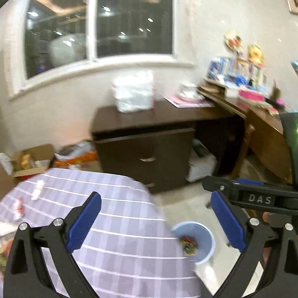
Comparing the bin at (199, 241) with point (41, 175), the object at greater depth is the bin at (199, 241).
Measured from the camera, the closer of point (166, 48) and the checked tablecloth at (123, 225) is the checked tablecloth at (123, 225).
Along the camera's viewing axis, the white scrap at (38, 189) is 0.28 meters out.
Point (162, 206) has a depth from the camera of 1.02 meters.
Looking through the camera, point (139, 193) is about 0.30 meters away.
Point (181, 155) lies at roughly 0.89 meters from the camera.
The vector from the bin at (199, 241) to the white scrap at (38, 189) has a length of 0.85 meters.
